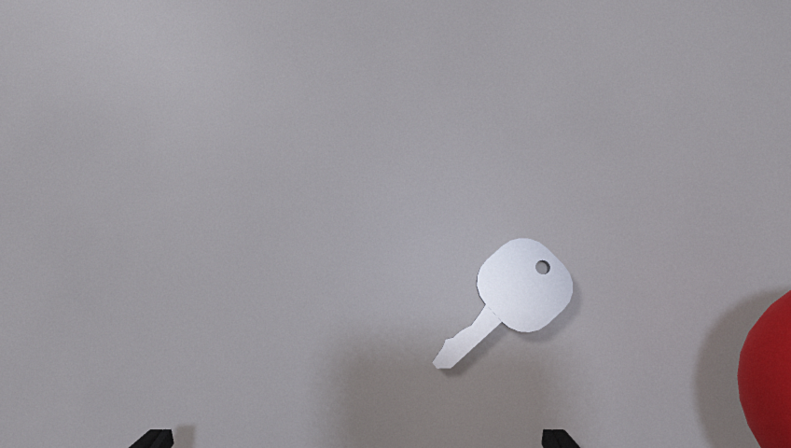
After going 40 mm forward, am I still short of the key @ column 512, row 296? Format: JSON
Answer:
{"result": false}
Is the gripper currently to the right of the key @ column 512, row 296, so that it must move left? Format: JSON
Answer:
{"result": false}
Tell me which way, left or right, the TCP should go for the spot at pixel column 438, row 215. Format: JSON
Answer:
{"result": "right"}
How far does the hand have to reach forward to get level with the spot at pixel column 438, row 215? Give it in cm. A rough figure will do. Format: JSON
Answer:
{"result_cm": 3}
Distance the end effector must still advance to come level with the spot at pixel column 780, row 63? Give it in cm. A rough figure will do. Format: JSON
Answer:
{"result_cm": 4}
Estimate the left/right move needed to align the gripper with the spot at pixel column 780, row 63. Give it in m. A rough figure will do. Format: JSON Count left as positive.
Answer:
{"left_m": -0.12}
